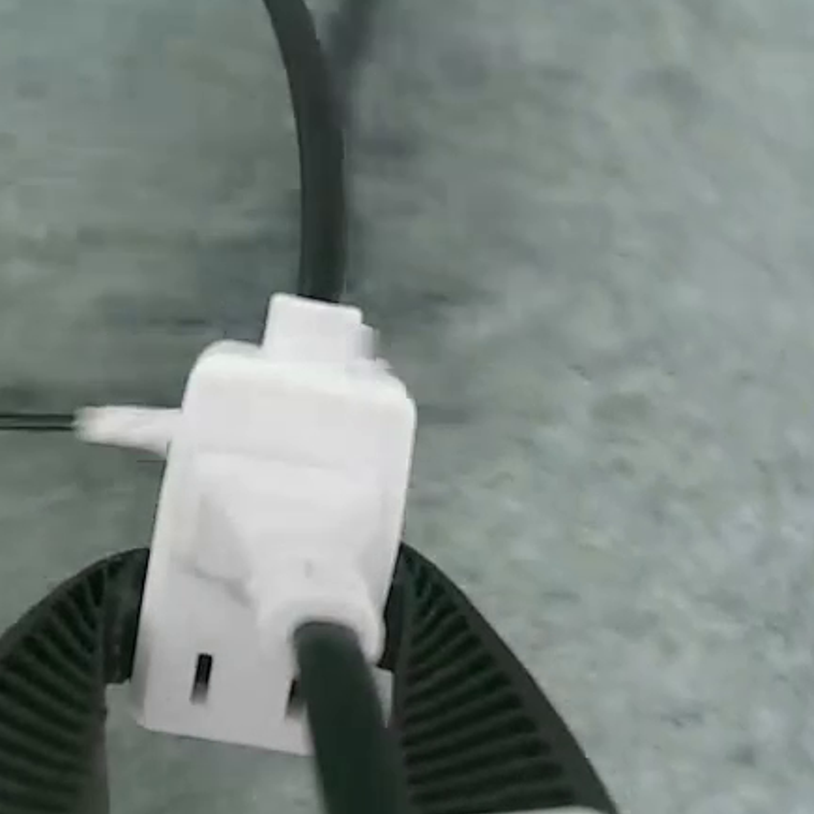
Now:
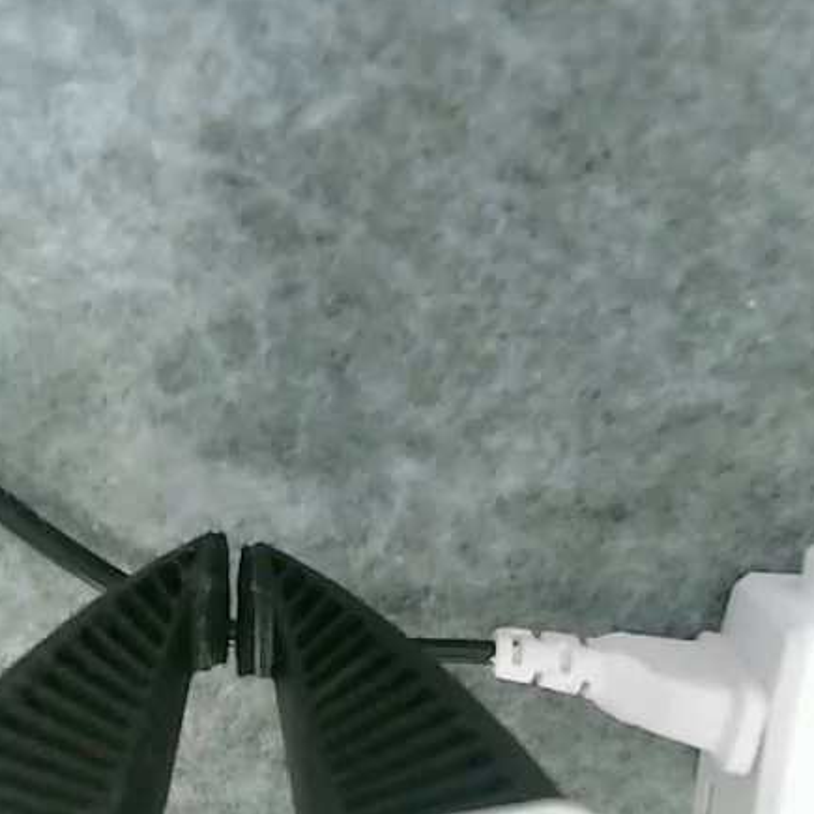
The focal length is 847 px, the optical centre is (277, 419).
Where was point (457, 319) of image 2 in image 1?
[65, 149]
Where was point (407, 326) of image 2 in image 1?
[27, 153]
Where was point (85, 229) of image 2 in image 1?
out of view
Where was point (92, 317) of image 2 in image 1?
out of view
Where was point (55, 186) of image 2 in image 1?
out of view
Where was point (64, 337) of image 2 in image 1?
out of view
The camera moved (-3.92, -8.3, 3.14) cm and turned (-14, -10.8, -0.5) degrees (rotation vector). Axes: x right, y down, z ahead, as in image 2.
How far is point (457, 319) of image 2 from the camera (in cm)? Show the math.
In image 1: (65, 149)
Lens distortion: small
With the camera's turn undone = (65, 149) rotated by (14, 10.8, 0.5) degrees = (218, -93)
Shift in y = -93 − 319 = -412 px
Pixels from centre = -93 − 419 = -512 px
Depth = (focal length × move down − pixels from centre × move ahead) / shift = (847 × (-8.3) − (-512) × 3.14) / (-412) = (-7030.1 − (-1607.68)) / (-412) = -5422.42 / (-412) = 13.2 cm
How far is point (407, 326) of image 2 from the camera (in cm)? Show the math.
In image 1: (27, 153)
Lens distortion: small
With the camera's turn undone = (27, 153) rotated by (14, 10.8, 0.5) degrees = (179, -84)
Shift in y = -84 − 326 = -410 px
Pixels from centre = -84 − 419 = -503 px
Depth = (focal length × move down − pixels from centre × move ahead) / shift = (847 × (-8.3) − (-503) × 3.14) / (-410) = (-7030.1 − (-1579.42)) / (-410) = -5450.68 / (-410) = 13.3 cm
